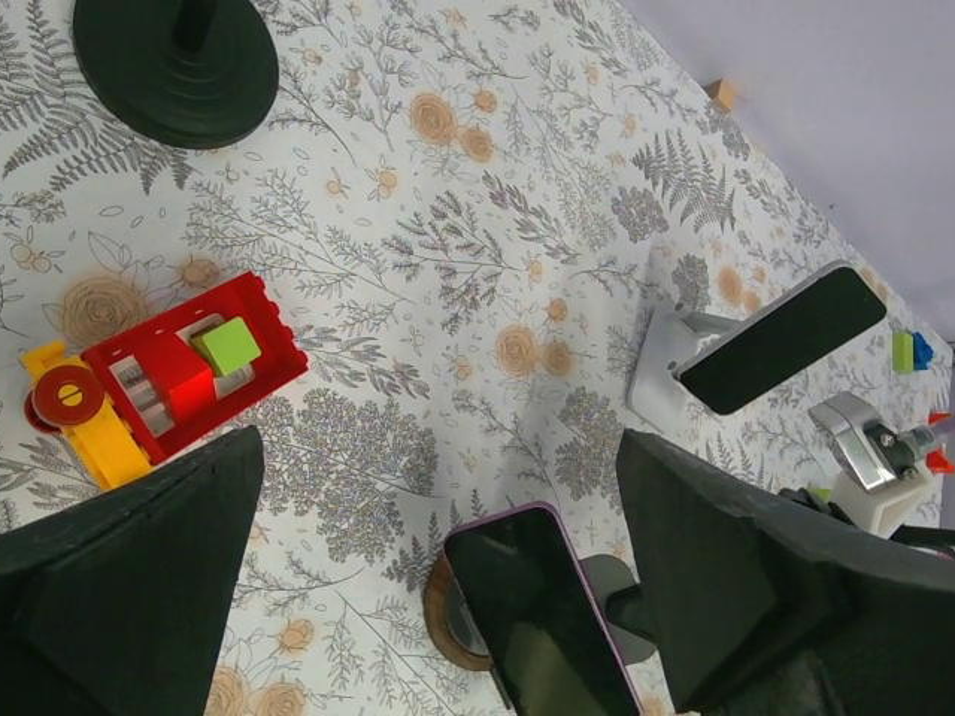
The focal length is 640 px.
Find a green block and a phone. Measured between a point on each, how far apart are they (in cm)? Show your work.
Green block: pixel (224, 343), depth ≈ 34.5 cm
Phone: pixel (540, 625), depth ≈ 35.9 cm
Difference across the image ≈ 23.4 cm
Depth difference = 35.9 - 34.5 = 1.4 cm
Distance = sqrt(difference across the image^2 + depth difference^2) = sqrt(23.4^2 + 1.4^2) = 23.4 cm
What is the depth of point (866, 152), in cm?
68.2
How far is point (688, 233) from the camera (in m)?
0.619
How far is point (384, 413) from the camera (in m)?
0.425
